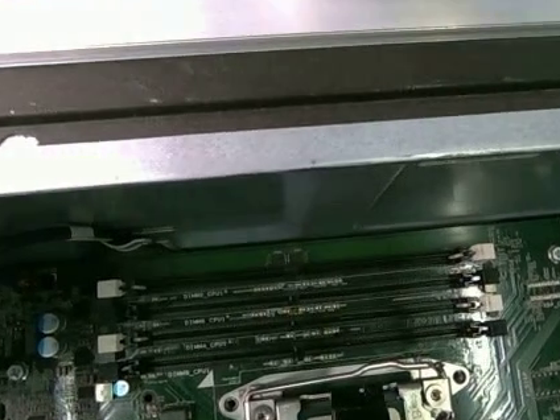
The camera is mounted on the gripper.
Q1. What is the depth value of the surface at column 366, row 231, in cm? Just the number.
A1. 21.3

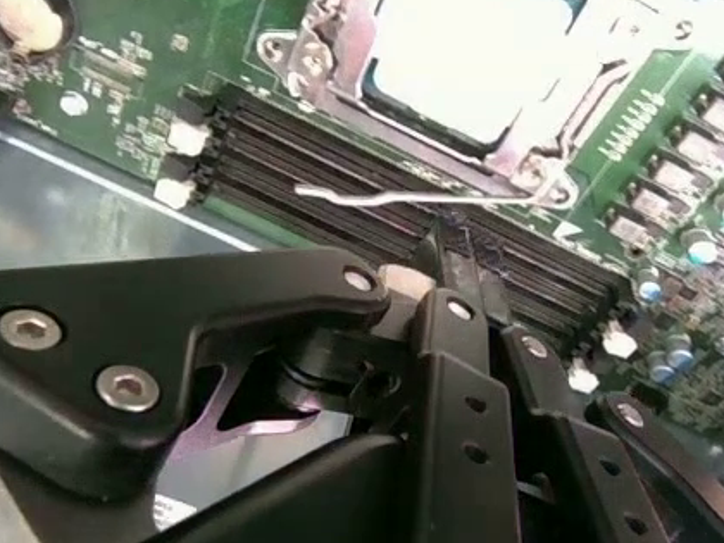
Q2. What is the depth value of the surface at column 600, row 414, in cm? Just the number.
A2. 11.4

